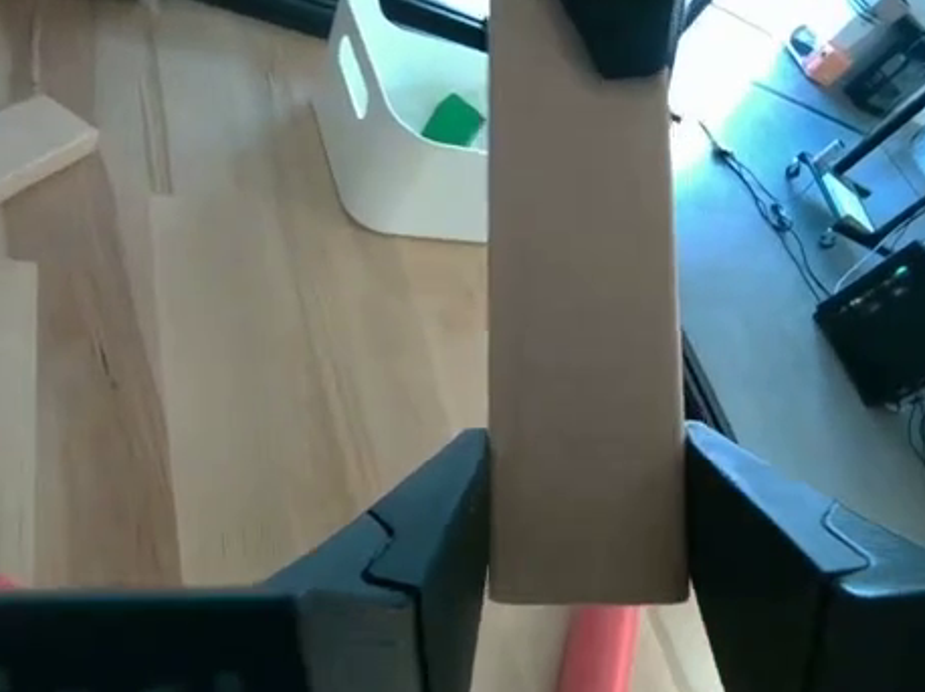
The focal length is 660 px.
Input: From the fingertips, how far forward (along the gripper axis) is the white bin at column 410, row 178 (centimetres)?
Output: I'd say 27.7 centimeters.
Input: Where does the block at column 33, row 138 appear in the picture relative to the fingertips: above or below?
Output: In the picture, the block at column 33, row 138 is above the fingertips.
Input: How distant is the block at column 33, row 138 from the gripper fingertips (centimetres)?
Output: It measures 31.8 centimeters.
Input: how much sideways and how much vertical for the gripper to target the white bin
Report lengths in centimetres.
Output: Jog 7.5 centimeters to the left and 1.1 centimeters up.
